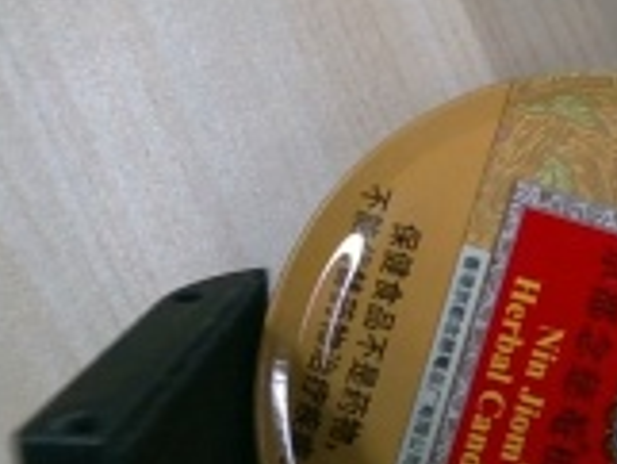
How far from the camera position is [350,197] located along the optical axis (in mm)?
77

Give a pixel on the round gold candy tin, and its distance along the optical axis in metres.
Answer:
(595,389), 0.070 metres

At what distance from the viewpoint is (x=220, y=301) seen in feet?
0.279

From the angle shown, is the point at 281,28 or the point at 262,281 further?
the point at 281,28

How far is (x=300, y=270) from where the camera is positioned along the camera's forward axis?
0.078m

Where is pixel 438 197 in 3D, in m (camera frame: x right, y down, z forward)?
(0.012, -0.003, 0.075)

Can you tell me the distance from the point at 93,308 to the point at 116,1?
4.2 cm

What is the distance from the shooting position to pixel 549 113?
0.240ft

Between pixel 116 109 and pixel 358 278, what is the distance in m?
0.058

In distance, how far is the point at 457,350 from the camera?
0.073 m

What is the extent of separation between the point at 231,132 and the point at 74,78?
0.023 meters

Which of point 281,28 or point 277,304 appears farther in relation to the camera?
point 281,28

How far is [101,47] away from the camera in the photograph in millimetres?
123

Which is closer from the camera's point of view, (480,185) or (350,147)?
(480,185)

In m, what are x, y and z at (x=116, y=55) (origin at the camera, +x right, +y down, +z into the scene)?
(-0.025, -0.024, 0.122)

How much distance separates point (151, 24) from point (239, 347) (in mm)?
56

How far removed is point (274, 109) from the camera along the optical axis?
116mm

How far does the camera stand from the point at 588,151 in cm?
7.2
